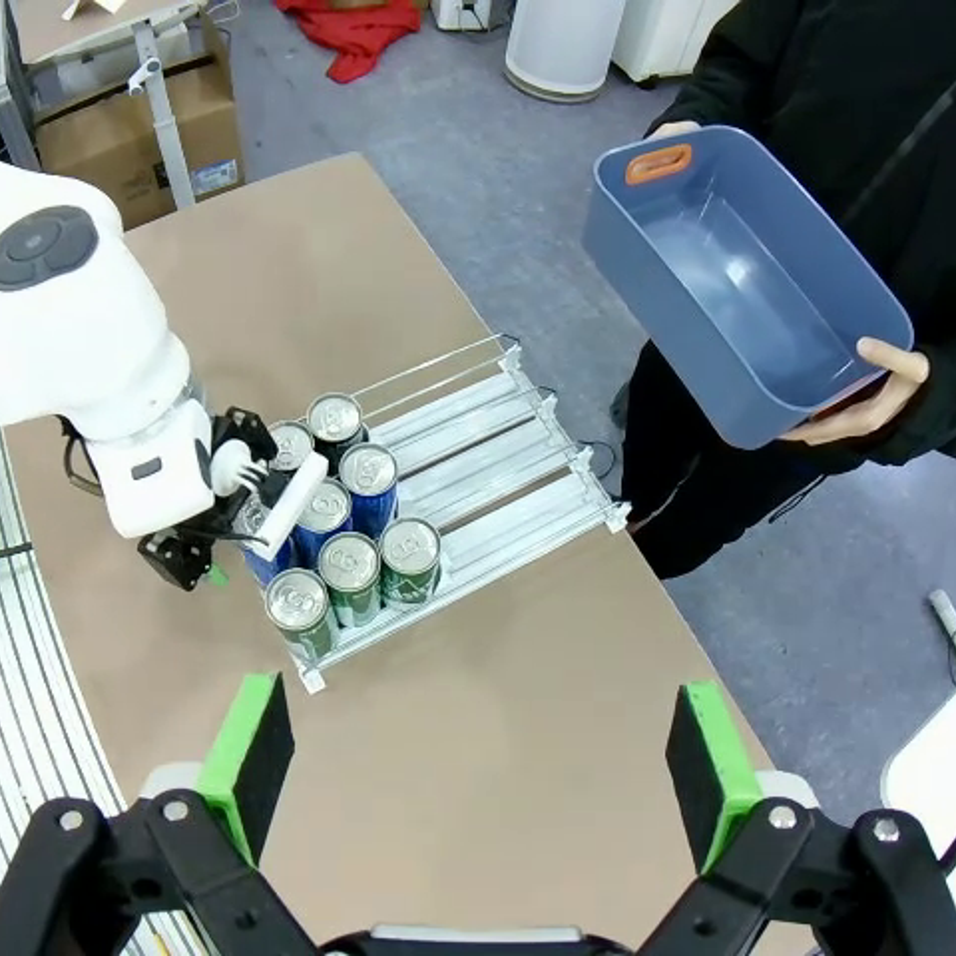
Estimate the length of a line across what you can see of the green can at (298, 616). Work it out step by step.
Real size ~ 4.5 cm
Endpoints: (280, 629), (327, 599)
Size in the image = sqrt((327 - 280)**2 + (629 - 599)**2) = 56 px
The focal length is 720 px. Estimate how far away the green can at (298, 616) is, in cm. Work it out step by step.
Distance = focal length * real size / size in the image = 720 * 4.5 / 56 = 57.9 cm
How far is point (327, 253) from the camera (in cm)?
88.9
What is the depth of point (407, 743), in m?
0.660
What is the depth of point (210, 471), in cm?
42.9
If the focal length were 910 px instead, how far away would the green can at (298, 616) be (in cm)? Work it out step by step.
Distance = focal length * real size / size in the image = 910 * 4.5 / 56 = 73.1 cm
